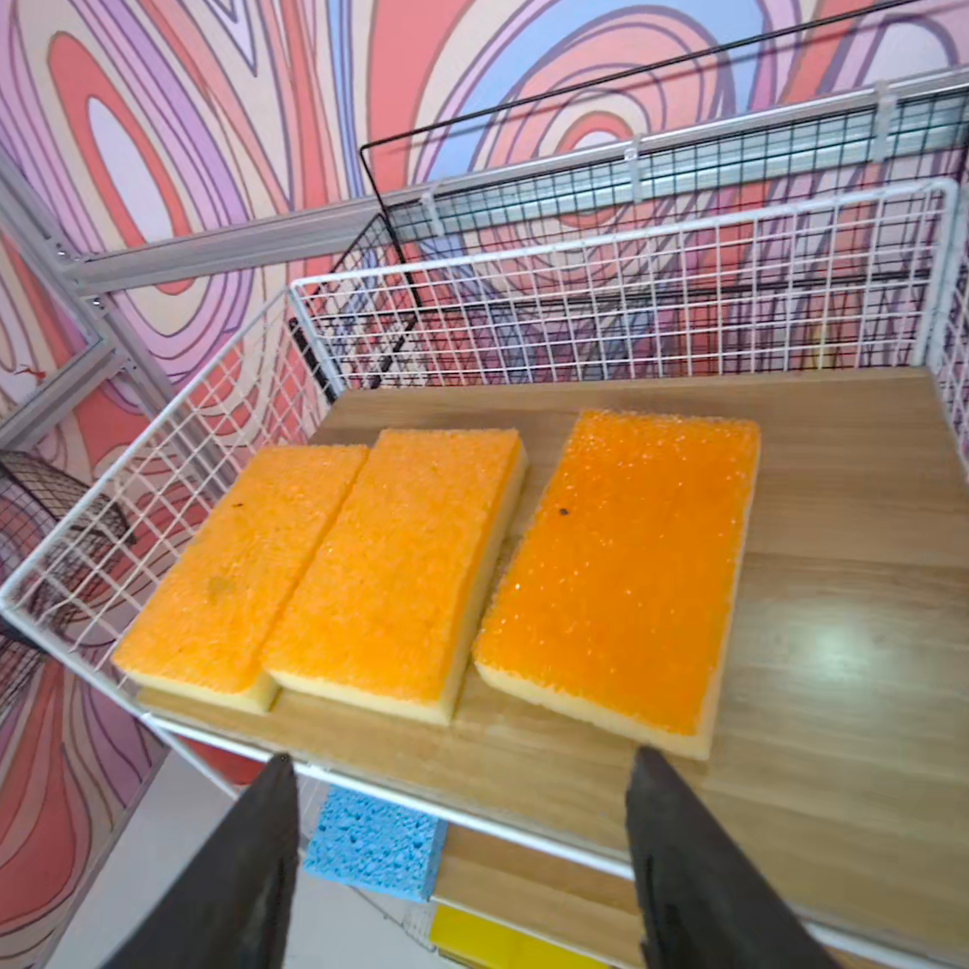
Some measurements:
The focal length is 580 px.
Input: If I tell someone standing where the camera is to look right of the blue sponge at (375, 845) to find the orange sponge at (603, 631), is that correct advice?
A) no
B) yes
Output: B
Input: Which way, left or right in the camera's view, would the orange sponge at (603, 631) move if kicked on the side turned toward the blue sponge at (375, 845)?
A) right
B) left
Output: A
